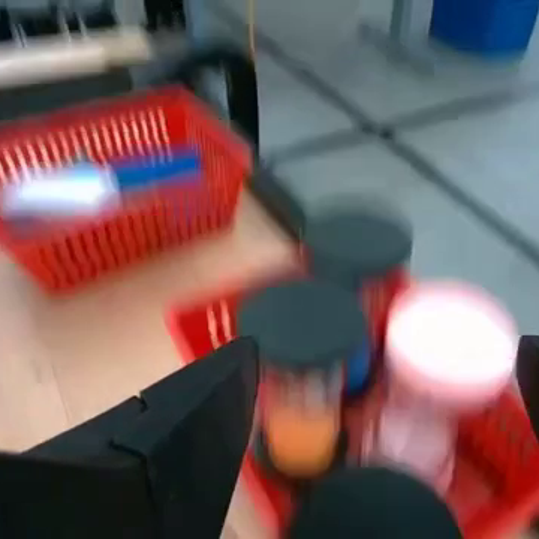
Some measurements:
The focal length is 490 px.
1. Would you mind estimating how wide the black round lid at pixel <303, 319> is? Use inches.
About 1.6 in.
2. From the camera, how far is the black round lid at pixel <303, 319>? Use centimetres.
I'd estimate 15.7 cm.
